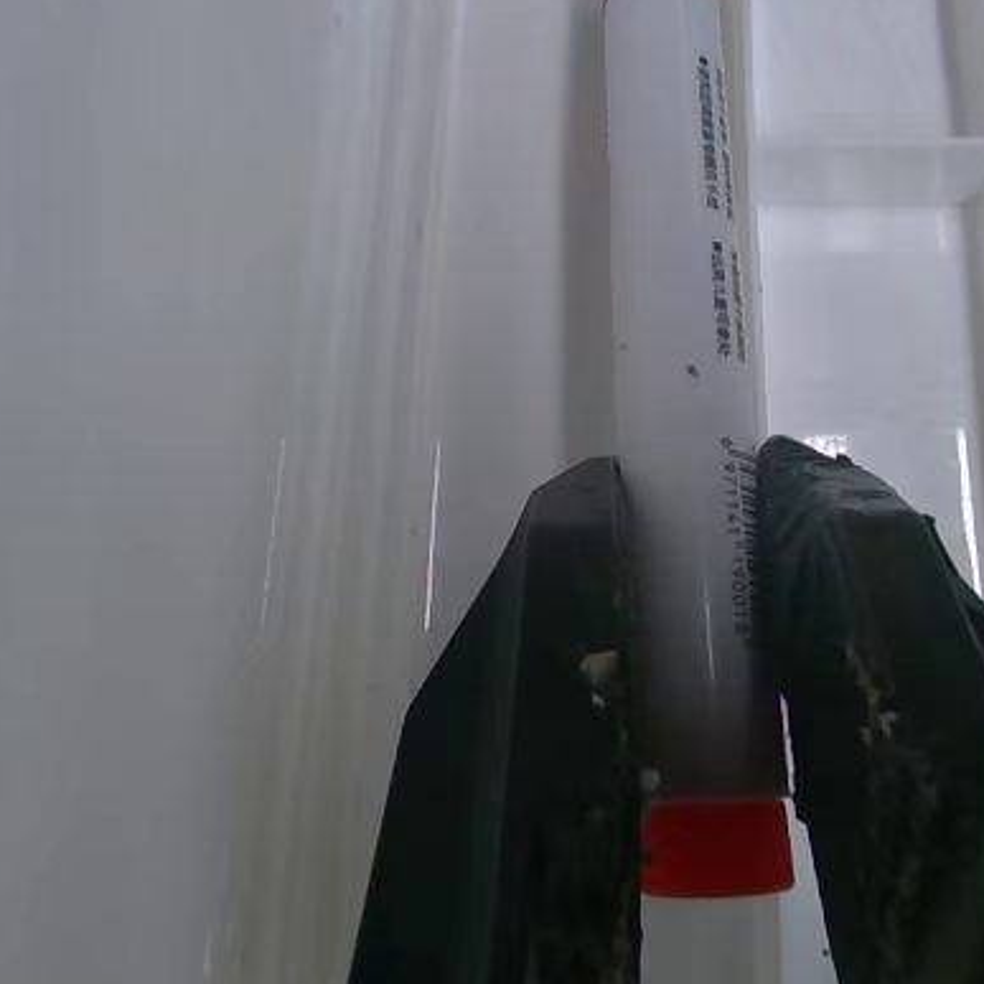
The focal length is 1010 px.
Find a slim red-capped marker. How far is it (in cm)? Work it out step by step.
Location: (680, 260)
Edges: (617, 345), (751, 337)
Span in the image = √((751 − 617)² + (345 − 337)²) = 134 px
Real span ≈ 1.4 cm
Distance = focal length × real span / span in the image = 1010 × 1.4 / 134 = 10.6 cm
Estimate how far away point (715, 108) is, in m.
0.113
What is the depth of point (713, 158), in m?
0.110
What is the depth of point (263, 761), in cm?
13.4
